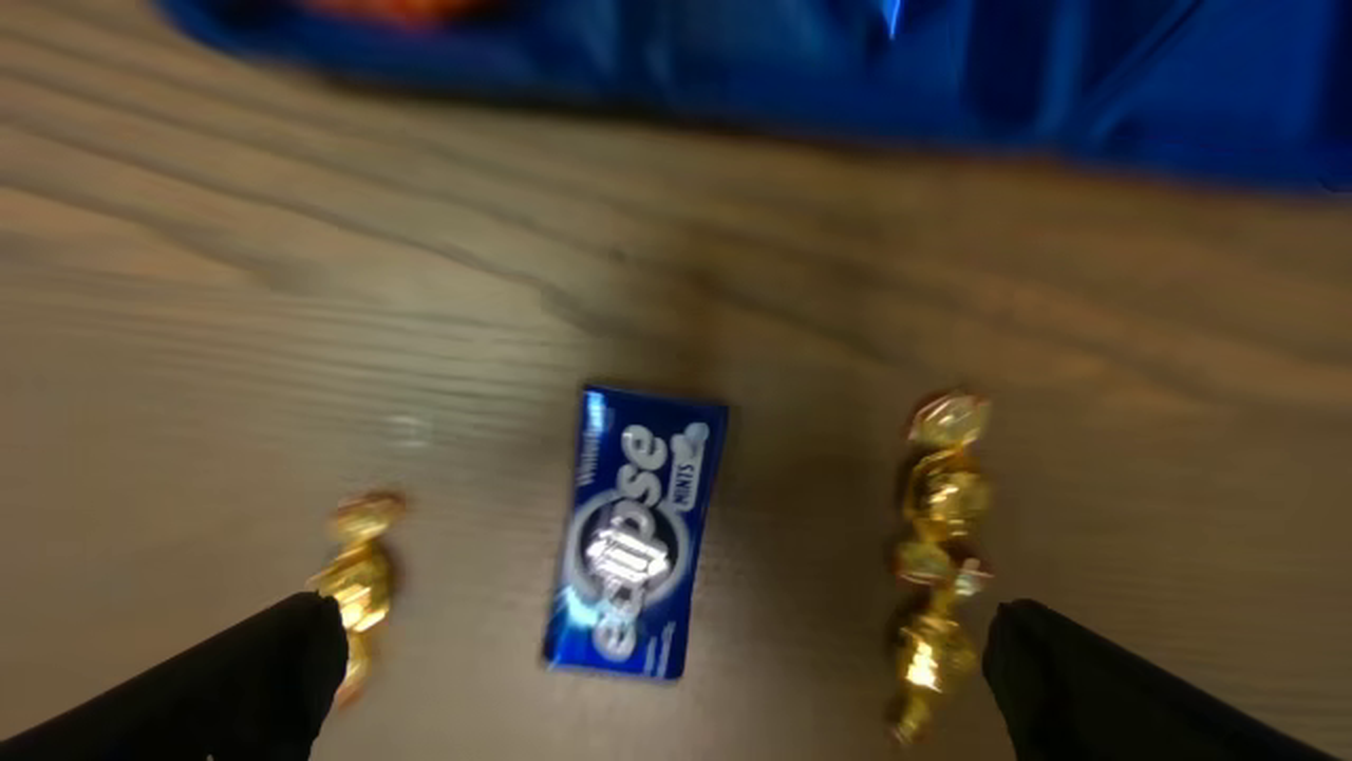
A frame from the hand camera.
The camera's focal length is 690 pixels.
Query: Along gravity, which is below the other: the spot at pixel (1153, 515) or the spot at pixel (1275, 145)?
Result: The spot at pixel (1153, 515).
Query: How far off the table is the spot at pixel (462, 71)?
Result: About 2.7cm.
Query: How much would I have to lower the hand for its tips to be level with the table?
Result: About 10.3cm.
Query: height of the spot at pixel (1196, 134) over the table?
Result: About 2.0cm.
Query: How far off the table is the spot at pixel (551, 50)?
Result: About 3.1cm.
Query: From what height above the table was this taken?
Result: About 20.0cm.
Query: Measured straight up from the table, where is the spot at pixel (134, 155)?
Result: About 0.0cm.
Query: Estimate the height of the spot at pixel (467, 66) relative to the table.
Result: About 2.9cm.
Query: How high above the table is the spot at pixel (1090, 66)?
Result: About 3.5cm.
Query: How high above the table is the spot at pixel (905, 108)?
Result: About 2.8cm.
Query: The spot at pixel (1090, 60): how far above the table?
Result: About 3.5cm.
